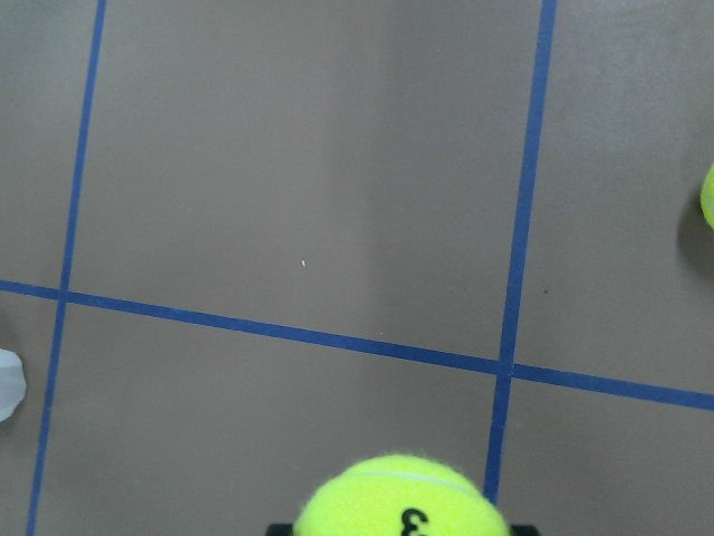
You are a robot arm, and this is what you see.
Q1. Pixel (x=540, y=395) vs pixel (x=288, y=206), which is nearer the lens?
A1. pixel (x=540, y=395)

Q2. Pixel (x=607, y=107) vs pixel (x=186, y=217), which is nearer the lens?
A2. pixel (x=607, y=107)

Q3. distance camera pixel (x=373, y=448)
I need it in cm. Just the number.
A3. 39.7

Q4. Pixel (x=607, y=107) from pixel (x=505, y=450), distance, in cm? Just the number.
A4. 25.4

